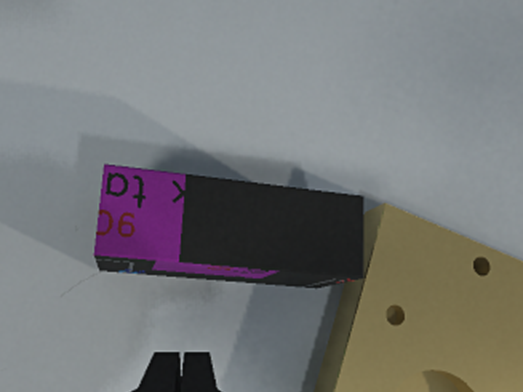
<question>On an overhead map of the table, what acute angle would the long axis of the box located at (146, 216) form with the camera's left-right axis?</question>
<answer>3 degrees</answer>
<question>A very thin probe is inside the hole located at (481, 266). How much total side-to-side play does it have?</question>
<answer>8 millimeters</answer>
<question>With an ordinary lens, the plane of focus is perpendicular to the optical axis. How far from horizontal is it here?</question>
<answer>22 degrees</answer>
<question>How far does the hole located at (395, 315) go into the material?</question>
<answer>6 millimeters</answer>
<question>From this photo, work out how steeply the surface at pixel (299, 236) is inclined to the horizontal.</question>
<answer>0 degrees</answer>
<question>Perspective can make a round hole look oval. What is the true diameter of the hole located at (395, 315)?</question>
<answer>8 millimeters</answer>
